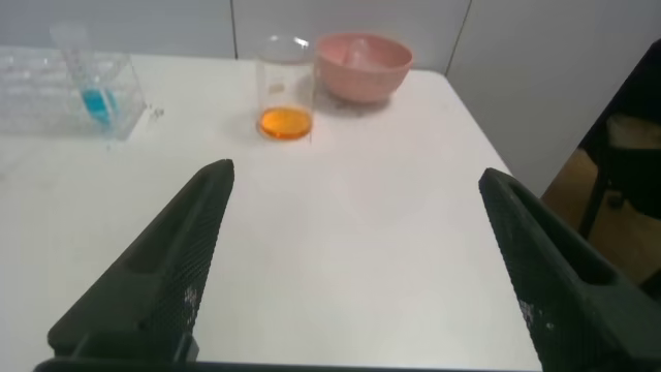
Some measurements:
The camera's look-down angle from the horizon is 43°.
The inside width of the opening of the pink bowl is 137 millimeters.
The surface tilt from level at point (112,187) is 0°.
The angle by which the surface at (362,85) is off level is 72°.
